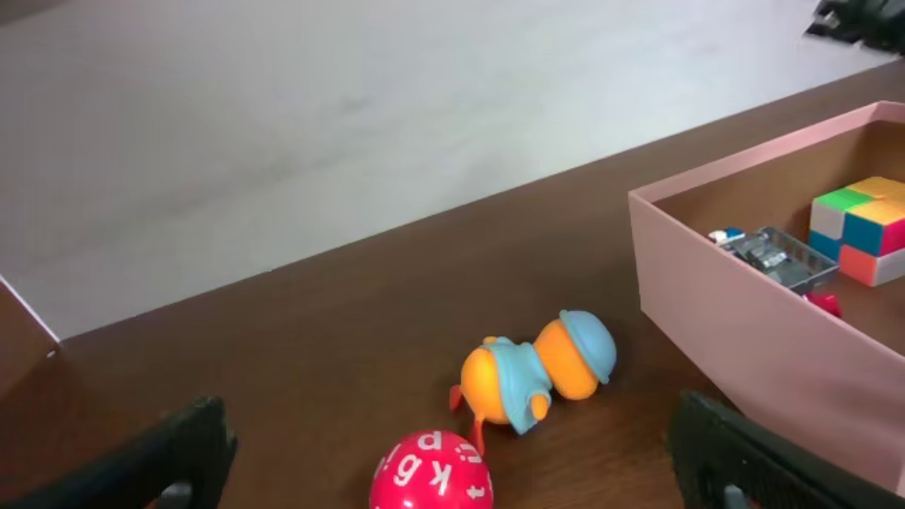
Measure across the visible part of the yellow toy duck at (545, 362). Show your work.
Actual size: about 10.0 cm
Endpoints: (469, 405), (606, 329)
Apparent size = sqrt((606 - 469)^2 + (405 - 329)^2) = 157 px
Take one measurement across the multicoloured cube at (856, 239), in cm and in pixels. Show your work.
Actual size: about 6.8 cm
Endpoints: (856, 183), (856, 279)
Apparent size = 279 - 183 = 96 px
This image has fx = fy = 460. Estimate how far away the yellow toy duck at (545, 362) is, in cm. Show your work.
Distance = focal length * actual size / apparent size = 460 * 10.0 / 157 = 29.3 cm
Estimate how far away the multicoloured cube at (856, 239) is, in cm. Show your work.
Distance = focal length * actual size / apparent size = 460 * 6.8 / 96 = 32.6 cm
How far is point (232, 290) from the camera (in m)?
0.618
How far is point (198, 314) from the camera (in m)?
0.584
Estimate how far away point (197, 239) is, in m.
0.608
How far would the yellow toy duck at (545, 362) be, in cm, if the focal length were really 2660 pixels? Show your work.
Distance = focal length * actual size / apparent size = 2660 * 10.0 / 157 = 169.4 cm
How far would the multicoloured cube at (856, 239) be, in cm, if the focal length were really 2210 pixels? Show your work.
Distance = focal length * actual size / apparent size = 2210 * 6.8 / 96 = 156.5 cm
